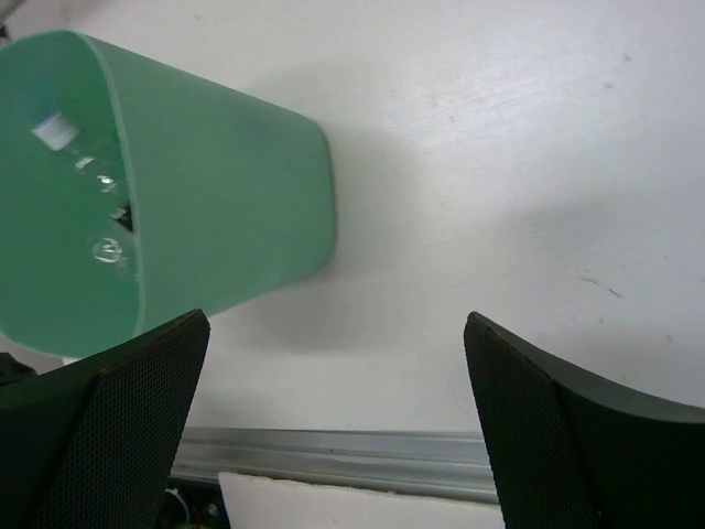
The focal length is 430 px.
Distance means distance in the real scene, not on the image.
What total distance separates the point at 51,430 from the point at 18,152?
37.8cm

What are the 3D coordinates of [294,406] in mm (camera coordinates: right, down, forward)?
(-75, 173, 552)

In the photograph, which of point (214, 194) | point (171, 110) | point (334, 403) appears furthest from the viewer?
point (334, 403)

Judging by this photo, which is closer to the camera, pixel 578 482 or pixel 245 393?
pixel 578 482

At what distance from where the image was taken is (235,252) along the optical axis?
1.058ft

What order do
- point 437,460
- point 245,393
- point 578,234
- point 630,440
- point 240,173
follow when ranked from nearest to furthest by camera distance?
point 630,440, point 240,173, point 578,234, point 437,460, point 245,393

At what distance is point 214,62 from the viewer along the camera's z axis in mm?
514

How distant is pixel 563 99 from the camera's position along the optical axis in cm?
35.8

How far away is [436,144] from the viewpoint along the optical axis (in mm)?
412

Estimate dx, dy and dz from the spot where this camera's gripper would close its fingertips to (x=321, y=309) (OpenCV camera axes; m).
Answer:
(-0.031, 0.028, 0.357)

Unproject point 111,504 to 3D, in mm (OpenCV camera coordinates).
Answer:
(-52, 50, 92)

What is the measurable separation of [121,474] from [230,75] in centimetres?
50.5

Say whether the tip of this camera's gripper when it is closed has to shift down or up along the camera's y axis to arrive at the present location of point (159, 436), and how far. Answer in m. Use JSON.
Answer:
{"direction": "down", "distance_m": 0.027}

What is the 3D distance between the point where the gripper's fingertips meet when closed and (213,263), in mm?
179

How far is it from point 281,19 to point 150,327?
0.37 meters

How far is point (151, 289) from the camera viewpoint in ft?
0.84

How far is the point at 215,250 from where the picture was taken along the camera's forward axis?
30.1cm

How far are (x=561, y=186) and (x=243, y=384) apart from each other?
45.4 centimetres

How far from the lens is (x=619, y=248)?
35.8cm

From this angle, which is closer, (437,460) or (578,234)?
(578,234)

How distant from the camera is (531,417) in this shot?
0.09m

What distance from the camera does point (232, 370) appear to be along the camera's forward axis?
592 millimetres

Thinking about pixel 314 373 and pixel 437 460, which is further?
pixel 314 373

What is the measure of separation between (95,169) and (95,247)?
0.07m

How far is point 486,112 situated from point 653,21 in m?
0.13

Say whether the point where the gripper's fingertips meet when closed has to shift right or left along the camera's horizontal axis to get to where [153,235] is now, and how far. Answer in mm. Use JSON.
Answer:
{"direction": "left", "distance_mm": 111}

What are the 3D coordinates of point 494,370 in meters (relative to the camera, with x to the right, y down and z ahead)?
(0.039, 0.027, 0.118)
